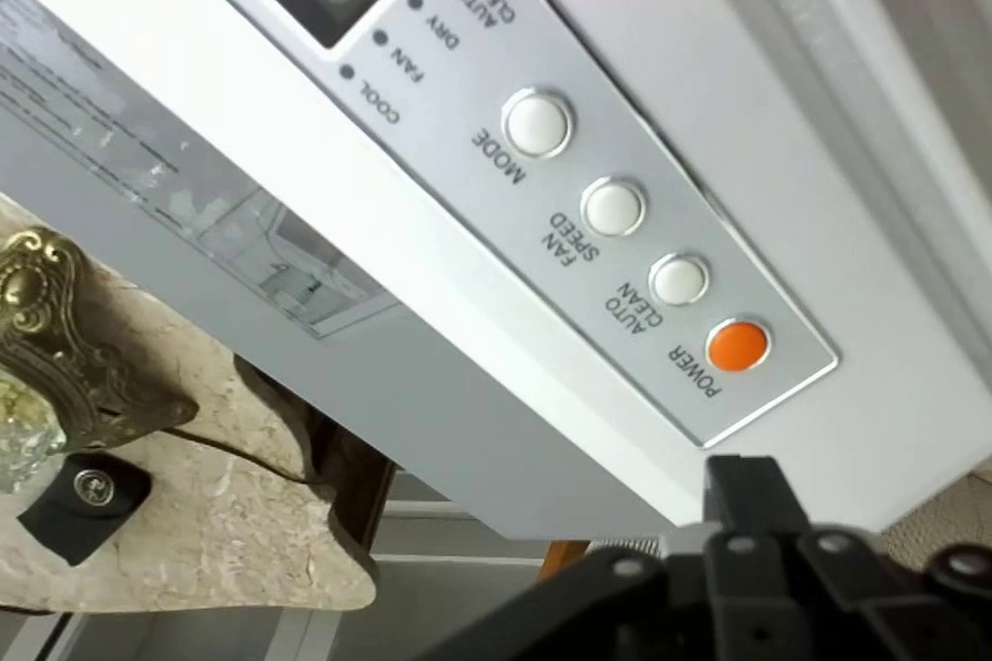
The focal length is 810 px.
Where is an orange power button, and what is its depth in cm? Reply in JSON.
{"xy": [740, 342], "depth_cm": 21.0}
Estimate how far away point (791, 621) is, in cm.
10.0
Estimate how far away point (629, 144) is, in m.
0.18
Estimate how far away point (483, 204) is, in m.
0.18
